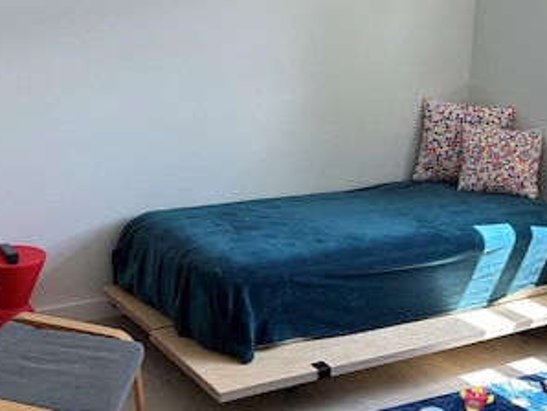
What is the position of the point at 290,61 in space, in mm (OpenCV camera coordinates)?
(89, -751, 4197)

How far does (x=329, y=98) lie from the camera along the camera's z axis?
4.38m

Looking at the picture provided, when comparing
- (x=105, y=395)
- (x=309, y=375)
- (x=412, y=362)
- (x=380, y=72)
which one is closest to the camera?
(x=105, y=395)

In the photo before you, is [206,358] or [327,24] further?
[327,24]

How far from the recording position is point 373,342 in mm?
3411

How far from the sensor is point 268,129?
4.21 m

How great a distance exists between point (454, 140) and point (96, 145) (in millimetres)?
2056

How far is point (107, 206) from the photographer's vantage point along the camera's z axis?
3780 millimetres

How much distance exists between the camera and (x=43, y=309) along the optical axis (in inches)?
146

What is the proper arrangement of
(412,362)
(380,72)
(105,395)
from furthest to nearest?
(380,72) > (412,362) > (105,395)

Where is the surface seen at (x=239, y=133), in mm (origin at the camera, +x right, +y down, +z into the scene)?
(-174, -370, 4107)

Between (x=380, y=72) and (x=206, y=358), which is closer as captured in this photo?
(x=206, y=358)

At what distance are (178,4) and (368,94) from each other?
4.15 feet

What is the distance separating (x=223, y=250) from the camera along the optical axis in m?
3.27

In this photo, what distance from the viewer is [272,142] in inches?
167

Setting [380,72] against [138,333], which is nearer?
[138,333]

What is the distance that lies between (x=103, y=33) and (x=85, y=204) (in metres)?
0.80

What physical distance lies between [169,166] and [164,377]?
1.04 metres

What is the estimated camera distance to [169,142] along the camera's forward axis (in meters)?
3.89

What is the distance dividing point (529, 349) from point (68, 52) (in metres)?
2.48

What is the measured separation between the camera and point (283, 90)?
4209 millimetres

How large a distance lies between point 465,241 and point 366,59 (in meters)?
1.24

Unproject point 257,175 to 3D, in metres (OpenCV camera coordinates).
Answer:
(-0.09, -0.16, 4.23)
